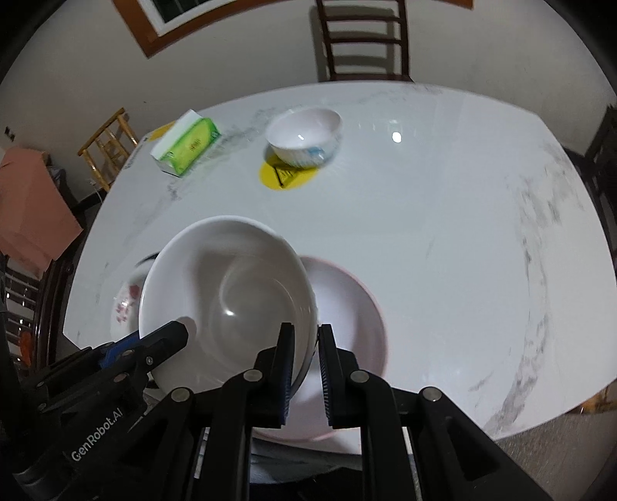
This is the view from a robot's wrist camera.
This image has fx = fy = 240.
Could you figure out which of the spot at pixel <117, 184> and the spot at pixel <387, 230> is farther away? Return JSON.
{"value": "spot at pixel <117, 184>"}
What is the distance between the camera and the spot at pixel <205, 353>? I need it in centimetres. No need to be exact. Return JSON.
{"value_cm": 16}
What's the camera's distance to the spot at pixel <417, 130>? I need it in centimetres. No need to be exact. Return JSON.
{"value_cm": 34}
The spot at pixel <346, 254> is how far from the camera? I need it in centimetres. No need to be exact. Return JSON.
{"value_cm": 28}
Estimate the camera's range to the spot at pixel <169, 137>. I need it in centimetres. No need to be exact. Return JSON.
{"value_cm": 37}
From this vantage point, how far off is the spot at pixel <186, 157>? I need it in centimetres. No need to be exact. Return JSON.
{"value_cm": 40}
